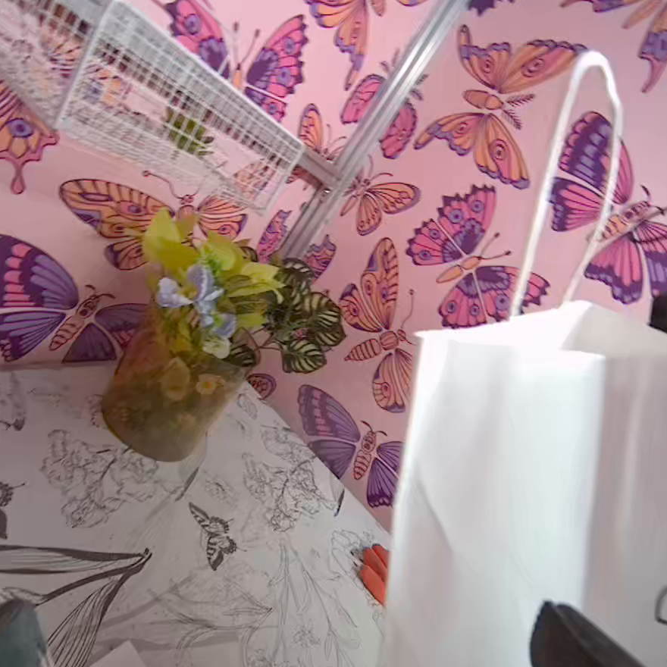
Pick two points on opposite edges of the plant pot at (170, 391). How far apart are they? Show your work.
Real size ≈ 14.6 cm
Opposite edges: (126, 444), (191, 350)
Apparent size = √((191 - 126)² + (444 - 350)²) = 114 px
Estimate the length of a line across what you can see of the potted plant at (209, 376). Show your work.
Real size ≈ 27.1 cm
Opposite edges: (179, 460), (255, 254)
Apparent size = √((255 - 179)² + (460 - 254)²) = 220 px
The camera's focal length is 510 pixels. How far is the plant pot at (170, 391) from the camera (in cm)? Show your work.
Distance = focal length · real size / apparent size = 510 · 14.6 / 114 = 65.3 cm
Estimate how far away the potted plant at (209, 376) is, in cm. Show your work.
Distance = focal length · real size / apparent size = 510 · 27.1 / 220 = 62.8 cm
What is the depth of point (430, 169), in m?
0.89
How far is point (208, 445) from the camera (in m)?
0.75
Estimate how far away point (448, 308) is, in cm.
87.2
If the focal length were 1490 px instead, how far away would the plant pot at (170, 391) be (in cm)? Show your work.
Distance = focal length · real size / apparent size = 1490 · 14.6 / 114 = 190.8 cm
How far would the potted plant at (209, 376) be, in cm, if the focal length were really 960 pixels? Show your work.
Distance = focal length · real size / apparent size = 960 · 27.1 / 220 = 118.3 cm
